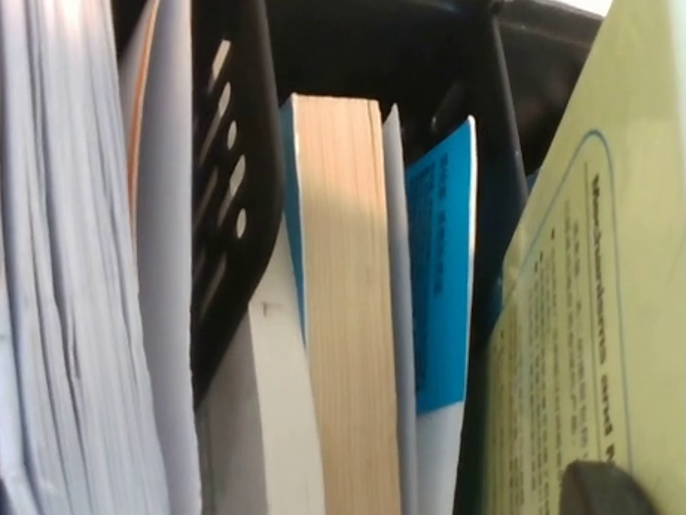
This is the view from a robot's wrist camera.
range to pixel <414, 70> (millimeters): 309
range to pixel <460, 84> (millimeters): 301
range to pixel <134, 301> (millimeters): 177
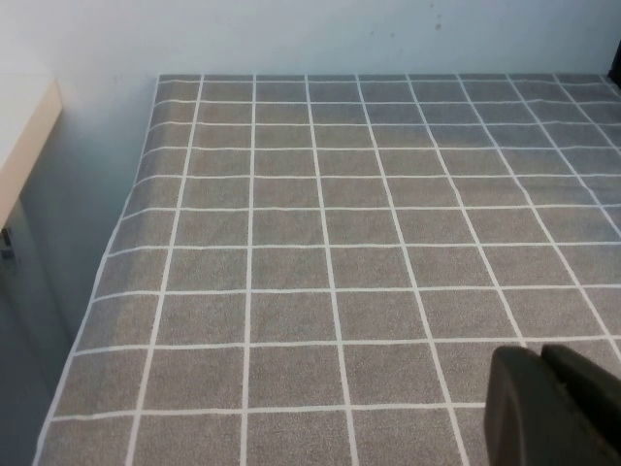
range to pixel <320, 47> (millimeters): 553
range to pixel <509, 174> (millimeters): 447
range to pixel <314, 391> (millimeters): 289
